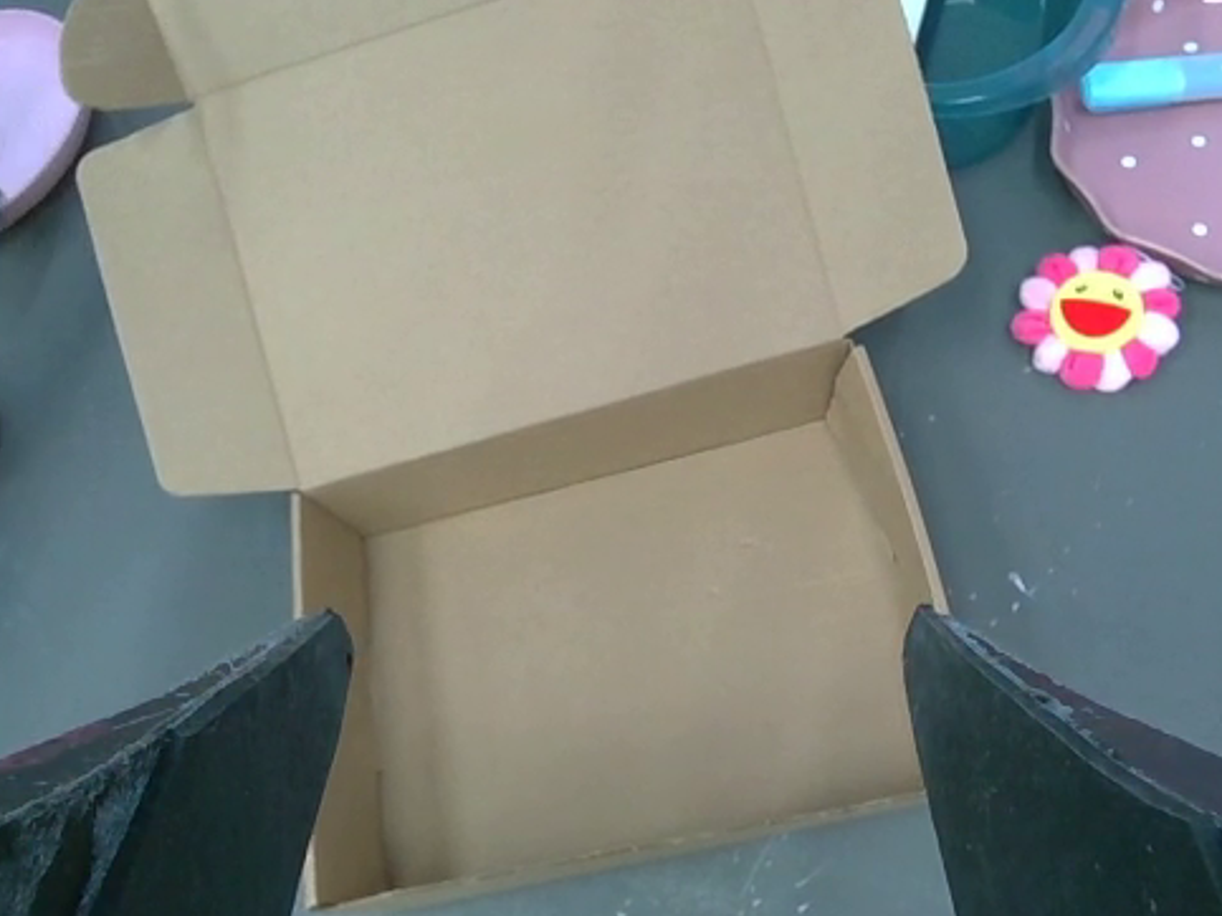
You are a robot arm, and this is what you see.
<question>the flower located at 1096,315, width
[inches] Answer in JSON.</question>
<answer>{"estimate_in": 2.7}</answer>
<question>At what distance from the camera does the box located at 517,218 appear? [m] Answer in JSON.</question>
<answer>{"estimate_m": 0.429}</answer>
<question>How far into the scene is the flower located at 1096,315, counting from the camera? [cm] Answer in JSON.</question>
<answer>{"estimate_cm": 44.9}</answer>
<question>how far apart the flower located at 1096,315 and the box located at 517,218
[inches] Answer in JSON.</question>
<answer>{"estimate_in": 10.4}</answer>
